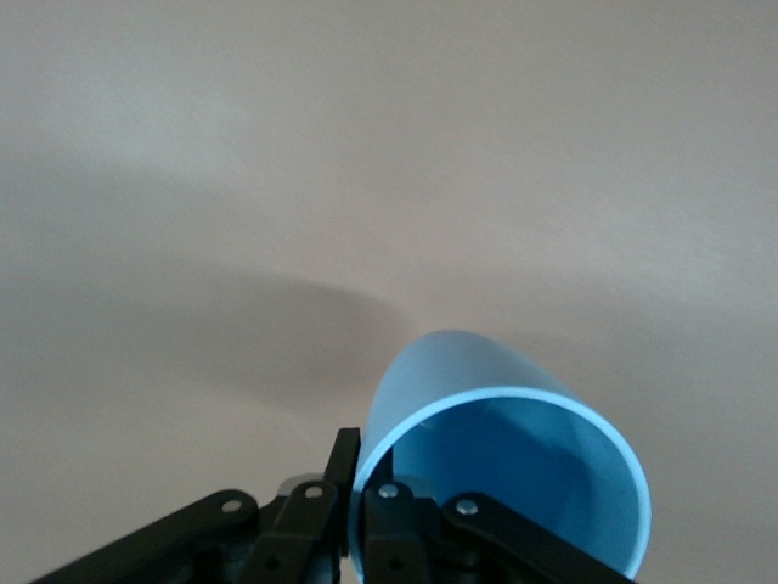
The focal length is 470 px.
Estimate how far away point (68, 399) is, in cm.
28.7
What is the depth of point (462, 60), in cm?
26.1
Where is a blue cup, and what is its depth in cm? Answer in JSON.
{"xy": [471, 416], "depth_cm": 22.2}
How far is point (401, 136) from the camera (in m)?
0.266
